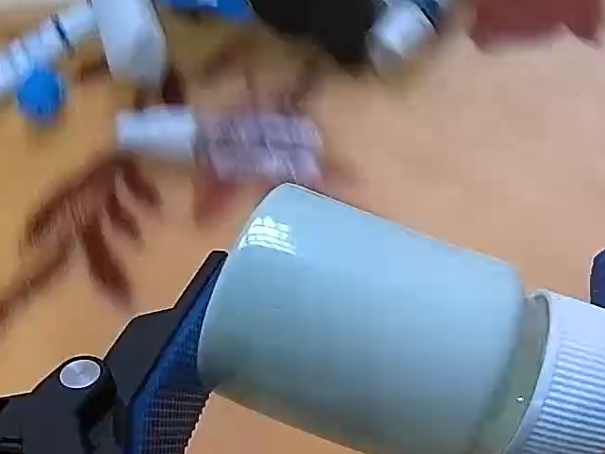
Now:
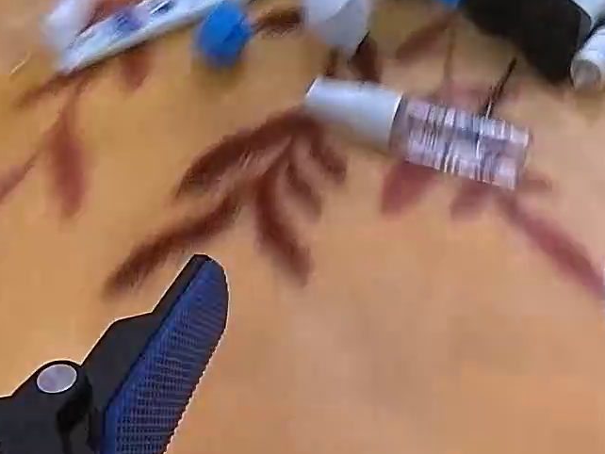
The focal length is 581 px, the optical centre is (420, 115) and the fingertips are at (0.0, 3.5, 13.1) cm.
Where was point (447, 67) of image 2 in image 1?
[248, 78]
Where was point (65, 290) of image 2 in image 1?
out of view
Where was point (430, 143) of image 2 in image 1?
[231, 155]
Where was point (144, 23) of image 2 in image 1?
out of view
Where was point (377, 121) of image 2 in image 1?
[181, 144]
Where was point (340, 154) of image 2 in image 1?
[153, 181]
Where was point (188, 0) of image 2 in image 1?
[10, 66]
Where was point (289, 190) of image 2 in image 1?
[113, 225]
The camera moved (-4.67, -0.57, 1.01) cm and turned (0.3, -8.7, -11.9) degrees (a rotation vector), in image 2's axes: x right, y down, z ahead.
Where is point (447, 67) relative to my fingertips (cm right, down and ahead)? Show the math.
Same point in image 1: (248, 78)
Lens distortion: small
Without the rotation = (248, 78) rotated by (-0.3, 8.7, 11.9) degrees = (350, 58)
Disparity in x = 350 - 447 = -97 px
Pixels from centre = 350 - 420 = -70 px
Depth = (focal length · move right - pixels from centre · move ahead) / disparity = (581 · (-4.67) - (-70) · 1.01) / (-97) = (-2713.27 - (-70.7)) / (-97) = -2642.57 / (-97) = 27.2 cm
Right of the camera = (x - centre x) · depth / focal length = (447 - 420) · 27.2 / 581 = 1.3 cm
Down from the camera = (y - centre y) · depth / focal length = (67 - 115) · 27.2 / 581 = -2.2 cm
From the fingertips = (right, down, depth) - fingertips = (1.3, -2.2, 27.2) - (0.0, 3.5, 13.1) = (1.3, -5.7, 14.1) cm
Is that point where the fingertips would close? no
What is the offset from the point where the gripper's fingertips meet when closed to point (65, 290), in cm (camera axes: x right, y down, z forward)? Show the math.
Same point in image 1: out of view, so can't triangulate
Depth by eye ≈ 15.9 cm
Right of the camera ≈ -11.7 cm
Down from the camera ≈ 5.8 cm
From the fingertips = (right, down, depth) - fingertips = (-11.7, 5.8, 15.9) - (0.0, 3.5, 13.1) = (-11.7, 2.3, 2.8) cm
Is that point where the fingertips would close? no
